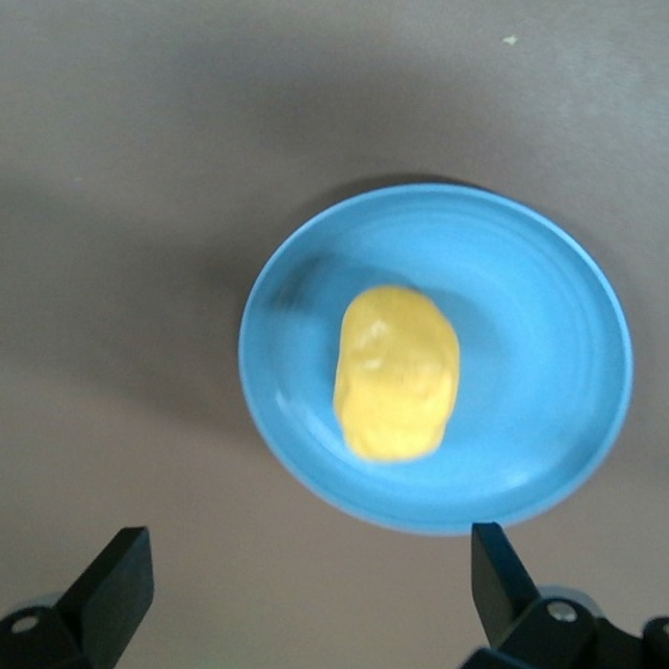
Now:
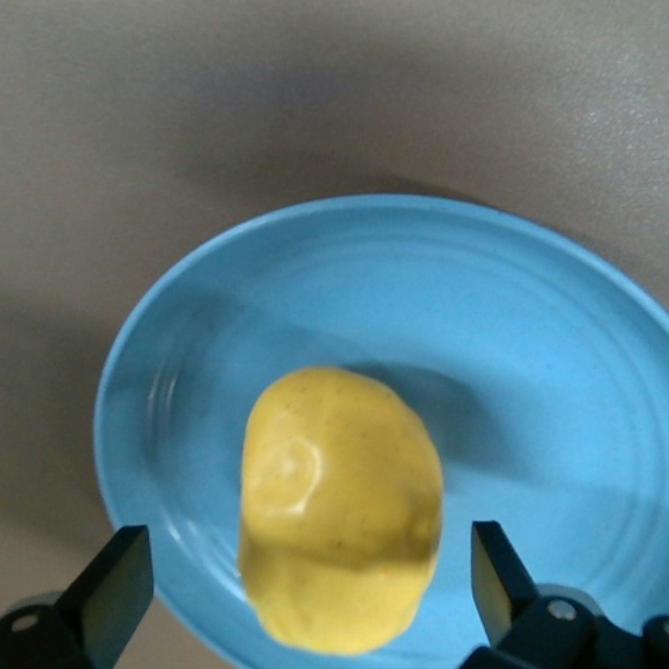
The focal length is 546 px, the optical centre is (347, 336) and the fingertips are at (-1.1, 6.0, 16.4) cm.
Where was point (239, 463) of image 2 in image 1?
[336, 344]
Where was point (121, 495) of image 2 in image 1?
[254, 380]
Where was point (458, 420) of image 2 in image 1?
[469, 322]
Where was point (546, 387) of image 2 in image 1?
[522, 301]
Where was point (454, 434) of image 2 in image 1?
[466, 330]
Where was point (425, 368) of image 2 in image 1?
[448, 291]
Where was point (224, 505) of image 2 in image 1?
[314, 386]
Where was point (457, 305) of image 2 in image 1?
[469, 251]
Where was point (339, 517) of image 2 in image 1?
[402, 364]
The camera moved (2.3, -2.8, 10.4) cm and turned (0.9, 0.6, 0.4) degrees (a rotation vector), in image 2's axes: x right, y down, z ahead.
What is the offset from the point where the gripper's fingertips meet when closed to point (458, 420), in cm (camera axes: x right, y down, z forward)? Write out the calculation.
In image 1: (469, 322)
Lens distortion: small
With the camera's turn undone = (469, 322) rotated by (-0.9, -0.6, -0.4) degrees = (463, 330)
Parallax in y = 330 - 420 = -90 px
Pixels from centre = 330 - 336 = -6 px
Depth = (focal length * move down - pixels from centre * move ahead) / parallax = (546 * (-2.8) - (-6) * 10.4) / (-90) = (-1528.8 - (-62.4)) / (-90) = -1466.4 / (-90) = 16.3 cm
Right of the camera = (x - centre x) * depth / focal length = (458 - 347) * 16.3 / 546 = 3.3 cm
Down from the camera = (y - centre y) * depth / focal length = (420 - 336) * 16.3 / 546 = 2.5 cm
From the fingertips = (right, down, depth) - fingertips = (3.3, 2.5, 16.3) - (-1.1, 6.0, 16.4) = (4.4, -3.5, -0.1) cm
Between the fingers? no
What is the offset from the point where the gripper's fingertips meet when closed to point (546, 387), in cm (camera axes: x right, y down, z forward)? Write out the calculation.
In image 1: (522, 301)
Lens distortion: small
With the camera's turn undone = (522, 301) rotated by (-0.9, -0.6, -0.4) degrees = (515, 309)
Parallax in y = 309 - 387 = -78 px
Pixels from centre = 309 - 336 = -27 px
Depth = (focal length * move down - pixels from centre * move ahead) / parallax = (546 * (-2.8) - (-27) * 10.4) / (-78) = (-1528.8 - (-280.8)) / (-78) = -1248 / (-78) = 16.0 cm
Right of the camera = (x - centre x) * depth / focal length = (546 - 347) * 16.0 / 546 = 5.8 cm
Down from the camera = (y - centre y) * depth / focal length = (387 - 336) * 16.0 / 546 = 1.5 cm
From the fingertips = (right, down, depth) - fingertips = (5.8, 1.5, 16.0) - (-1.1, 6.0, 16.4) = (6.9, -4.5, -0.4) cm
Between the fingers? no
